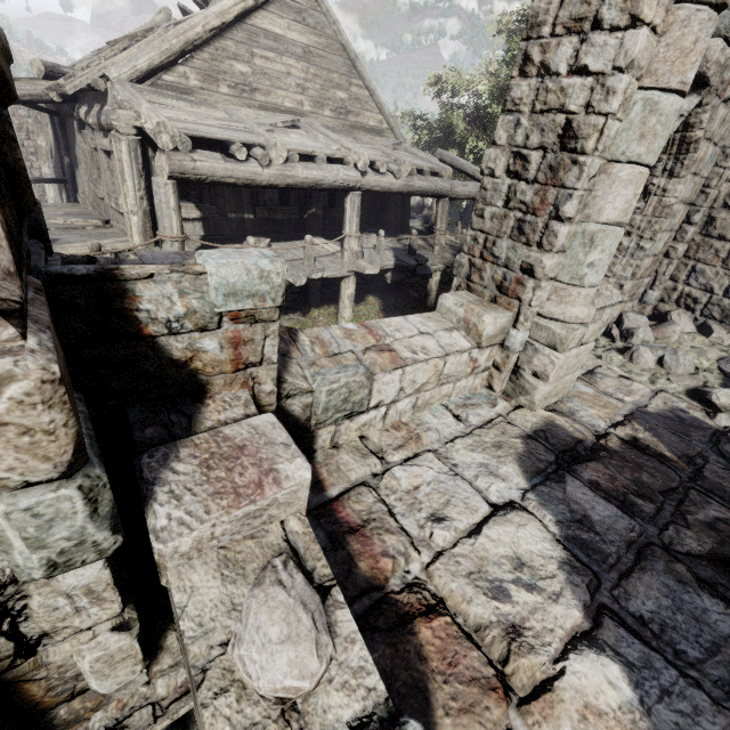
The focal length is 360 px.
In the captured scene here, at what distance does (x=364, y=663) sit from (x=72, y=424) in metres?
1.60

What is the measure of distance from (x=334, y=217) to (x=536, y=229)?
879cm

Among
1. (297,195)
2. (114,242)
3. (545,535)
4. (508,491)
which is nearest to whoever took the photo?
(545,535)

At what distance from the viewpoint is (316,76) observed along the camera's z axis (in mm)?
9875

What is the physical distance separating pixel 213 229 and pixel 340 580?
9271 millimetres

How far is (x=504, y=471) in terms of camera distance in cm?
394

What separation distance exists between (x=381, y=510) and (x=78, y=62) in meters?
17.1

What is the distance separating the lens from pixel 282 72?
9.30 m

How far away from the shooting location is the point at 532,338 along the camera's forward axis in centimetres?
479

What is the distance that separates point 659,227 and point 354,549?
7715 millimetres

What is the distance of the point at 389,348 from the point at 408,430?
39.9 inches

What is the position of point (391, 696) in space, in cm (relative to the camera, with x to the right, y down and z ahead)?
(16, 198, 218)

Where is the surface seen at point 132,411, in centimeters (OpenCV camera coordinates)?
(-132, 26, 207)

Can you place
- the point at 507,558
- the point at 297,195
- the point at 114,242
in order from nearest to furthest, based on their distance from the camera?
the point at 507,558 → the point at 114,242 → the point at 297,195

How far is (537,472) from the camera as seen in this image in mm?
4000

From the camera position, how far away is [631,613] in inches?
111

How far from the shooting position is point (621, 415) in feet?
17.3

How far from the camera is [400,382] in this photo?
4066 millimetres

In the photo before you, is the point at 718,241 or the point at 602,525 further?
the point at 718,241

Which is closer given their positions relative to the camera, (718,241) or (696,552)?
(696,552)

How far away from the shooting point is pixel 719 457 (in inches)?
187

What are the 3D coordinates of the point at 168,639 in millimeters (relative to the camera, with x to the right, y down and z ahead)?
(-1223, 1706, 2270)

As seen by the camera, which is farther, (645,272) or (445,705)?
(645,272)
